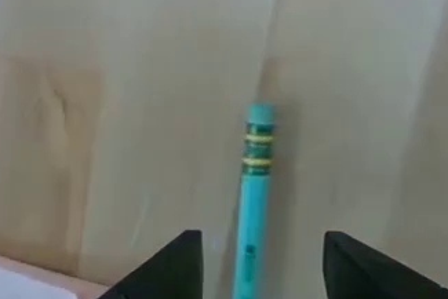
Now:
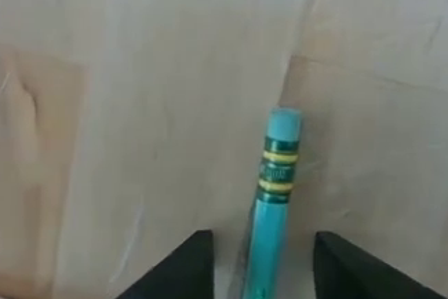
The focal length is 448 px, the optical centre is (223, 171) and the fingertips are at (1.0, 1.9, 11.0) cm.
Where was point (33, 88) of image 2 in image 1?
[62, 94]
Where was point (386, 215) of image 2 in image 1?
[346, 181]
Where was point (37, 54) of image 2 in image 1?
[64, 68]
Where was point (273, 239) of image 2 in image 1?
[258, 205]
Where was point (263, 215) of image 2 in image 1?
[249, 186]
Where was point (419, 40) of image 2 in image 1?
[362, 40]
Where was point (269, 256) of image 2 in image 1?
[256, 219]
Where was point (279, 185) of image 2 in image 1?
[259, 160]
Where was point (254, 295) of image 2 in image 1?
[246, 253]
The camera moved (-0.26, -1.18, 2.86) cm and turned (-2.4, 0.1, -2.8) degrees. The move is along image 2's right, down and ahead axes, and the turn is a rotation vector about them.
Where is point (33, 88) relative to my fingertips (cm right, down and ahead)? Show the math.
In image 1: (62, 94)
Lens distortion: small
With the camera's turn undone = (62, 94) rotated by (2.4, -0.1, 2.8) degrees = (64, 67)
Disparity in x = 64 - 33 = 31 px
Pixels from centre = 64 - 223 = -159 px
Depth = (focal length * move right - pixels from centre * move ahead) / disparity = (448 * (-0.26) - (-159) * 2.86) / 31 = (-116.48 - (-454.74)) / 31 = 338.26 / 31 = 10.9 cm
Right of the camera = (x - centre x) * depth / focal length = (33 - 223) * 10.9 / 448 = -4.6 cm
Down from the camera = (y - centre y) * depth / focal length = (88 - 171) * 10.9 / 448 = -2.0 cm
Offset = (right, down, depth) - fingertips = (-4.6, -2.0, 10.9) - (1.0, 1.9, 11.0) = (-5.6, -3.9, -0.1) cm
Between the fingers? no
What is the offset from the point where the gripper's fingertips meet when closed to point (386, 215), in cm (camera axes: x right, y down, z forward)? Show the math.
In image 1: (346, 181)
Lens distortion: small
With the camera's turn undone = (346, 181) rotated by (2.4, -0.1, 2.8) degrees = (345, 168)
Disparity in y = 168 - 215 = -47 px
Pixels from centre = 168 - 171 = -3 px
Depth = (focal length * move down - pixels from centre * move ahead) / disparity = (448 * (-1.18) - (-3) * 2.86) / (-47) = (-528.64 - (-8.58)) / (-47) = -520.06 / (-47) = 11.1 cm
Right of the camera = (x - centre x) * depth / focal length = (386 - 223) * 11.1 / 448 = 4.0 cm
Down from the camera = (y - centre y) * depth / focal length = (215 - 171) * 11.1 / 448 = 1.1 cm
Offset = (right, down, depth) - fingertips = (4.0, 1.1, 11.1) - (1.0, 1.9, 11.0) = (3.0, -0.8, 0.1) cm
Between the fingers? maybe
